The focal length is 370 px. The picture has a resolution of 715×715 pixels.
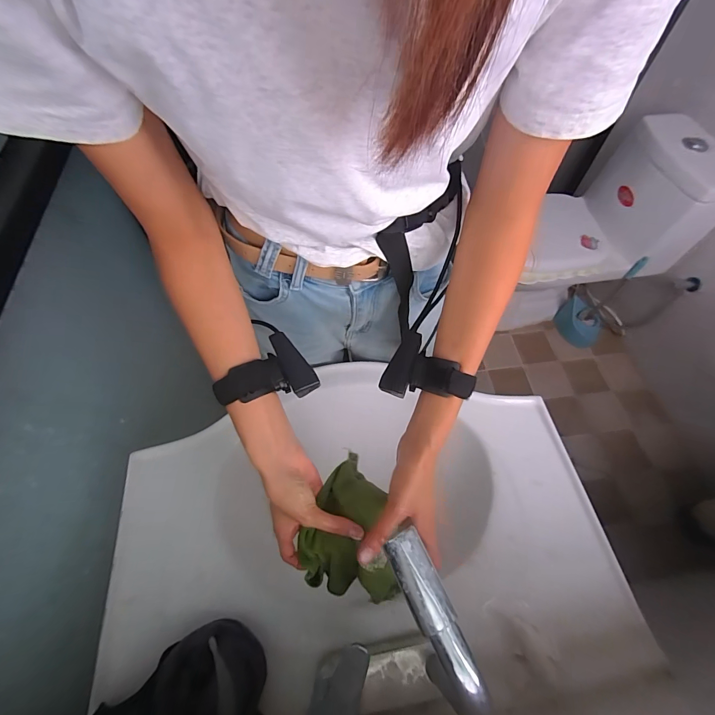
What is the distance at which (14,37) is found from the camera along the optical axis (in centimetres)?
16.6

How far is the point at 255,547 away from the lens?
1.505 feet

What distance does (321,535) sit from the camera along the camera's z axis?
1.211ft

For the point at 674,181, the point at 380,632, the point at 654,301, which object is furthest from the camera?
the point at 654,301

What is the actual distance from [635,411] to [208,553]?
60.49 inches

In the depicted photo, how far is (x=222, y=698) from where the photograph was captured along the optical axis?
321mm

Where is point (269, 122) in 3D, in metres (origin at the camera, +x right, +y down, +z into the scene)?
(-0.047, -0.125, 0.198)

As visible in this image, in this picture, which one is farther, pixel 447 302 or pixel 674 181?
pixel 674 181

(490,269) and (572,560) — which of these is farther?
(572,560)

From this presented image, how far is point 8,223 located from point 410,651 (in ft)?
1.896

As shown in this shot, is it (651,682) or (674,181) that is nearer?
(651,682)

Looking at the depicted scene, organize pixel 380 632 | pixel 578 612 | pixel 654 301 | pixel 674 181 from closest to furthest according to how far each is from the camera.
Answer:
1. pixel 380 632
2. pixel 578 612
3. pixel 674 181
4. pixel 654 301

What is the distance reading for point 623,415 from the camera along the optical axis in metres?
1.386

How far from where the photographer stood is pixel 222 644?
342mm

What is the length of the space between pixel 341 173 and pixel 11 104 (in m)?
0.180

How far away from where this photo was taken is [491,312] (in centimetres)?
34.1

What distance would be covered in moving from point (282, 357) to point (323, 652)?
31.9 centimetres

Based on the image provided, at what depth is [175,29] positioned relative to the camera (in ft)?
0.530

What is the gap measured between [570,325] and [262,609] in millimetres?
1491

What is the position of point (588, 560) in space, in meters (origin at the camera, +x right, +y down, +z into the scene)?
(0.286, 0.252, 0.444)

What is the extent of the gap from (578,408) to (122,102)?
5.533 feet

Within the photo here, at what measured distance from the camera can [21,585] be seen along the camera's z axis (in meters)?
0.362

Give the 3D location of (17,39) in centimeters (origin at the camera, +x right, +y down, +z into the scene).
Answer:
(-15.1, -14.1, 16.7)
